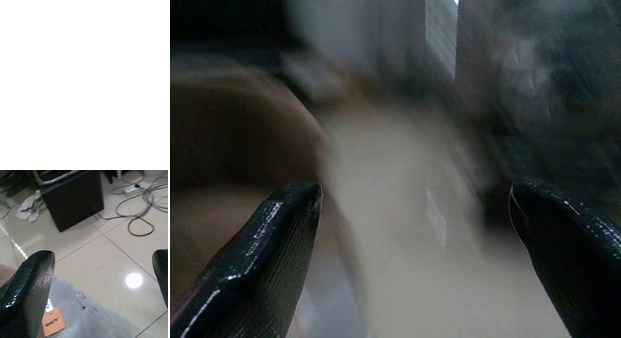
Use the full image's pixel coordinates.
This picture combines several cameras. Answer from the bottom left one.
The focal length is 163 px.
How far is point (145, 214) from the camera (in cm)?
104.6
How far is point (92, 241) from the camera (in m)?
0.993
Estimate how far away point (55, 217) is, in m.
1.029
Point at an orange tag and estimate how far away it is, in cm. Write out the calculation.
Pixel: (52, 322)
Opposite edges: (42, 326), (62, 316)
Span in pixels = sqrt((62 - 42)^2 + (326 - 316)^2) = 22 px
Physical span: about 4.4 cm
Depth = focal length * physical span / span in pixels = 163 * 4.4 / 22 = 32.6 cm
